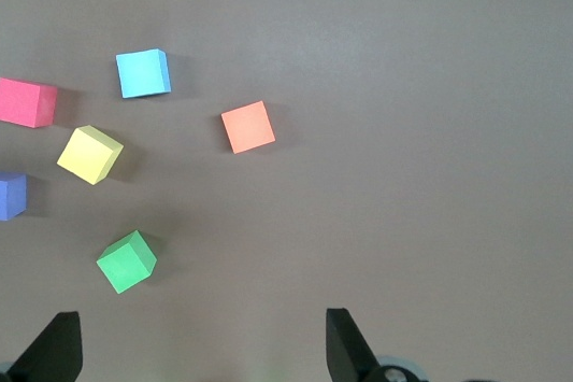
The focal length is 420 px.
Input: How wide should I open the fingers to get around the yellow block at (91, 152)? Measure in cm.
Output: 6.9
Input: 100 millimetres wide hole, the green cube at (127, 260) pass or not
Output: Yes
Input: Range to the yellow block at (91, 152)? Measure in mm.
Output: 598
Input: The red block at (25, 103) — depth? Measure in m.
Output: 0.584
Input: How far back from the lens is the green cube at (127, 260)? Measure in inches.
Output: 24.6
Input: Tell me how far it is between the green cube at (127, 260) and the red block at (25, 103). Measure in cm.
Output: 27.0
